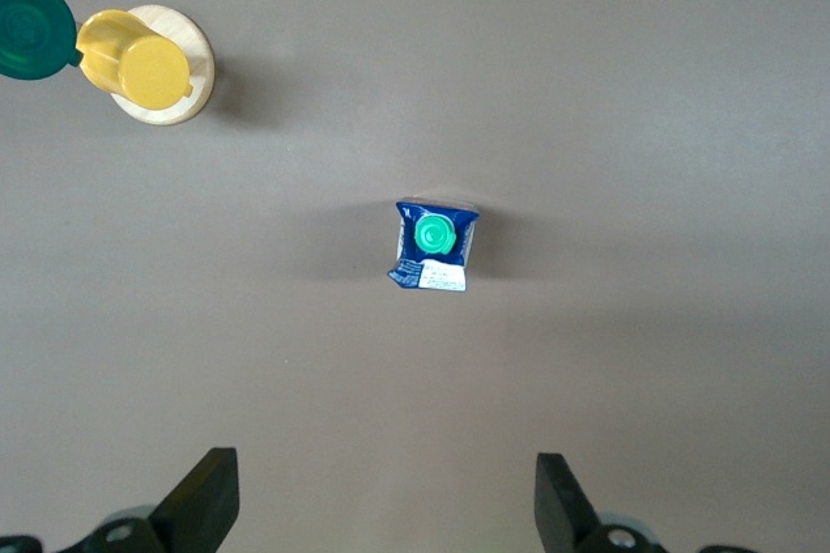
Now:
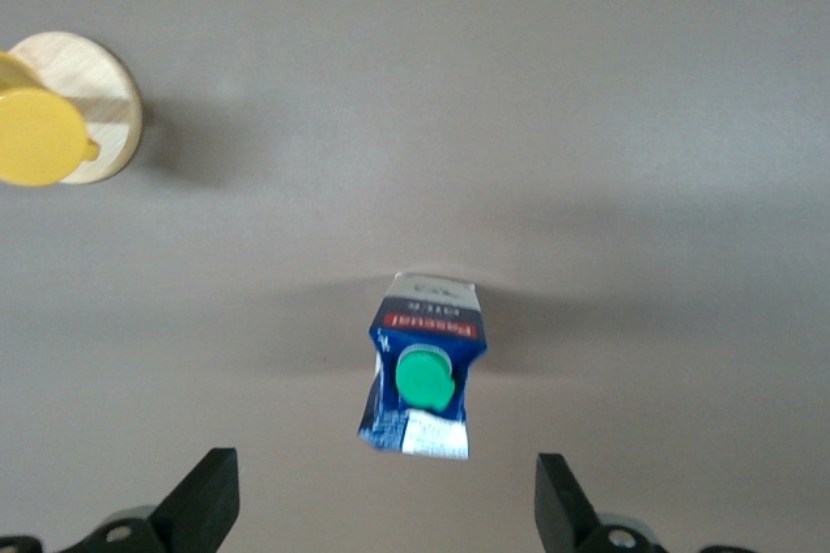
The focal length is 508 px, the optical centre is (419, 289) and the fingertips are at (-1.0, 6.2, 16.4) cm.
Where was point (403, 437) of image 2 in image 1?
[419, 277]
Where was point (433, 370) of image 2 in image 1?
[441, 229]
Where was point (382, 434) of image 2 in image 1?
[405, 275]
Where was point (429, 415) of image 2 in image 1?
[438, 262]
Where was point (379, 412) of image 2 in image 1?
[403, 260]
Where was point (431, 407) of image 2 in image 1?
[440, 252]
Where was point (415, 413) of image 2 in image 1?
[428, 262]
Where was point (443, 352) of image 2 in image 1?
[448, 217]
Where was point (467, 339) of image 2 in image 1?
[465, 211]
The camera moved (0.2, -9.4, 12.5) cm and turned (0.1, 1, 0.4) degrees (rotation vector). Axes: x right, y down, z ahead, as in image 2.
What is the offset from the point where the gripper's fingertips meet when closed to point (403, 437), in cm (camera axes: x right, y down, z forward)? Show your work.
Same point in image 1: (419, 277)
Lens distortion: small
Without the rotation = (419, 277) rotated by (-0.1, -1, -0.4) degrees = (410, 278)
Disparity in y = 278 − 437 = -159 px
Pixels from centre = 278 − 289 = -11 px
Depth = (focal length × move down − pixels from centre × move ahead) / disparity = (508 × (-9.4) − (-11) × 12.5) / (-159) = (-4775.2 − (-137.5)) / (-159) = -4637.7 / (-159) = 29.2 cm
Right of the camera = (x − centre x) × depth / focal length = (403 − 419) × 29.2 / 508 = -0.9 cm
Down from the camera = (y − centre y) × depth / focal length = (437 − 289) × 29.2 / 508 = 8.5 cm
From the fingertips = (right, down, depth) − fingertips = (-0.9, 8.5, 29.2) − (-1.0, 6.2, 16.4) = (0.1, 2.3, 12.8) cm
Between the fingers? no
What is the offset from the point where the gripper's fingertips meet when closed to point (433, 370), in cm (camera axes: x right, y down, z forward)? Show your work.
Same point in image 1: (441, 229)
Lens distortion: small
Without the rotation = (441, 229) rotated by (-0.1, -1, -0.4) degrees = (432, 230)
Disparity in y = 230 − 370 = -140 px
Pixels from centre = 230 − 289 = -59 px
Depth = (focal length × move down − pixels from centre × move ahead) / disparity = (508 × (-9.4) − (-59) × 12.5) / (-140) = (-4775.2 − (-737.5)) / (-140) = -4037.7 / (-140) = 28.8 cm
Right of the camera = (x − centre x) × depth / focal length = (433 − 419) × 28.8 / 508 = 0.8 cm
Down from the camera = (y − centre y) × depth / focal length = (370 − 289) × 28.8 / 508 = 4.6 cm
From the fingertips = (right, down, depth) − fingertips = (0.8, 4.6, 28.8) − (-1.0, 6.2, 16.4) = (1.8, -1.6, 12.4) cm
Between the fingers? no
